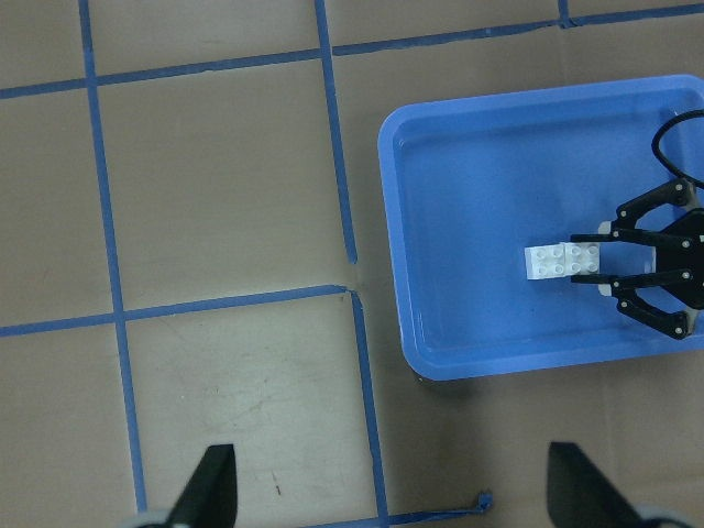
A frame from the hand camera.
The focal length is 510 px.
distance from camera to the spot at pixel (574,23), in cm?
~52.2 cm
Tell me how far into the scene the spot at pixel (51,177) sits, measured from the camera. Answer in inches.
~20.4 in
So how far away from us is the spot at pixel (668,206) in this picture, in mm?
~516 mm
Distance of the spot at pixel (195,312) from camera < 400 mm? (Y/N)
N
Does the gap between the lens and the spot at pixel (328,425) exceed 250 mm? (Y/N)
Y
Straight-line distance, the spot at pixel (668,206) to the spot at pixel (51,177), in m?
~0.630 m
